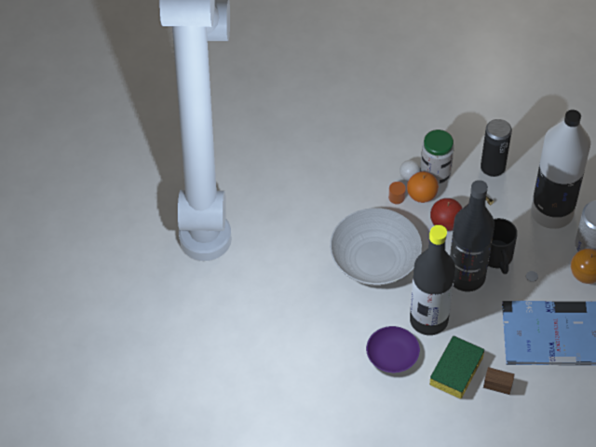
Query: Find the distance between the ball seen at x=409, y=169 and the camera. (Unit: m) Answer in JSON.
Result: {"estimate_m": 3.0}
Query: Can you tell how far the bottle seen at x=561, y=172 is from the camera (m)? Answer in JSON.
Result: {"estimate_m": 2.8}
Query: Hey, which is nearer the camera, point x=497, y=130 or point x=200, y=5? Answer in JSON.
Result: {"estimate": "point x=200, y=5"}
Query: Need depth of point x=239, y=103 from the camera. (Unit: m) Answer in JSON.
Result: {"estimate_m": 3.2}
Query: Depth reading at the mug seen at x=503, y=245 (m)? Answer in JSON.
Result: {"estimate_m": 2.8}
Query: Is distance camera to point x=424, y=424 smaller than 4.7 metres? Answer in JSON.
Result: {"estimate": true}
